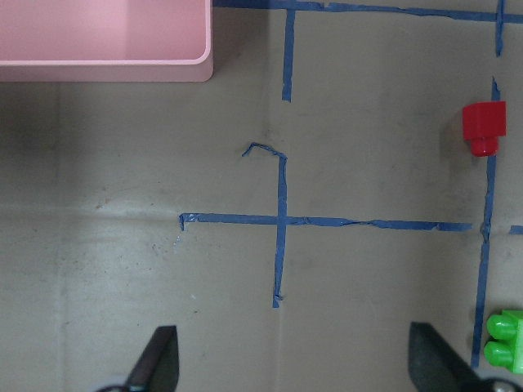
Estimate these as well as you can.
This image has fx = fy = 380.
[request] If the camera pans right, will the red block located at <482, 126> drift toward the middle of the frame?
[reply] yes
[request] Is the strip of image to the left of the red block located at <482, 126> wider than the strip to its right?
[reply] yes
